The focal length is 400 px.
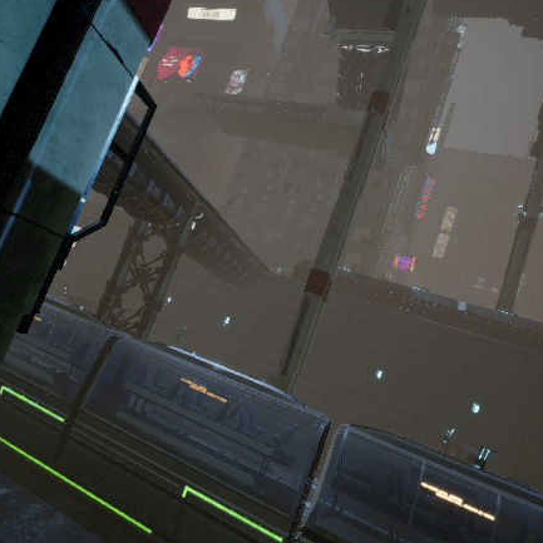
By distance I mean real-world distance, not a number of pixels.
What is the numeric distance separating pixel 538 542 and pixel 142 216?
1836cm

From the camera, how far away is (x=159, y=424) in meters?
15.3

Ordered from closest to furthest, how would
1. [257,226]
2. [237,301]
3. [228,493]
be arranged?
[228,493], [237,301], [257,226]

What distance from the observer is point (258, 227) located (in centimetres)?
4617

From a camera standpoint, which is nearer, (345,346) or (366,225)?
(345,346)

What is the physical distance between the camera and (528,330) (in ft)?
89.6

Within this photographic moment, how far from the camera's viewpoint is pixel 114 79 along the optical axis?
434cm

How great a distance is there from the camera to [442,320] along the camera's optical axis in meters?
28.7

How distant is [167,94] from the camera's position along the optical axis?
53397 mm

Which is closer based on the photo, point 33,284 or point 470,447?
point 33,284

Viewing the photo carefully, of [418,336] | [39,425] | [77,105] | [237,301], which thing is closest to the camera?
[77,105]

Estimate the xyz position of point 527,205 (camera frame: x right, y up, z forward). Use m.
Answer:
(19.71, 5.10, 32.66)

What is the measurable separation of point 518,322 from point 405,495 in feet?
66.3

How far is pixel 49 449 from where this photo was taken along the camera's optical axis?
44.2ft

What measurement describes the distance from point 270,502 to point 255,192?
3798cm

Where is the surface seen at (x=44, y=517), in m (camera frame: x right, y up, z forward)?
(-7.17, -7.75, 11.97)

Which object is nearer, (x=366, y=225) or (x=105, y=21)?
(x=105, y=21)

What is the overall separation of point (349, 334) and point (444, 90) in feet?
110

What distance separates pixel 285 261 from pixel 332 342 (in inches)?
641

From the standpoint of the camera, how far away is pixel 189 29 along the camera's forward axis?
2272 inches

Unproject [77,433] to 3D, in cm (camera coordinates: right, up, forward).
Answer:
(-671, -557, 1323)

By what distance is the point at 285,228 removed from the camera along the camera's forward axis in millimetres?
43680

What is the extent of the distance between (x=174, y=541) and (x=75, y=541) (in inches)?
116
